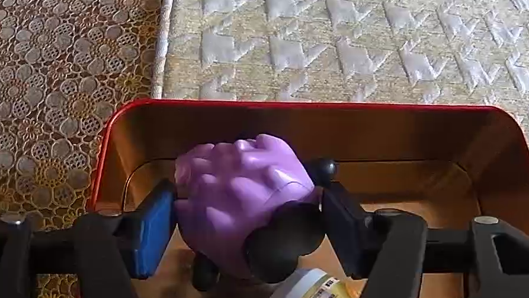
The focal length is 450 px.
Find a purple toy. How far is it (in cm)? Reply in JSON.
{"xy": [232, 188], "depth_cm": 13.6}
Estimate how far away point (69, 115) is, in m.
0.247
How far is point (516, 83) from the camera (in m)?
0.276
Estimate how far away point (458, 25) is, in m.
0.308
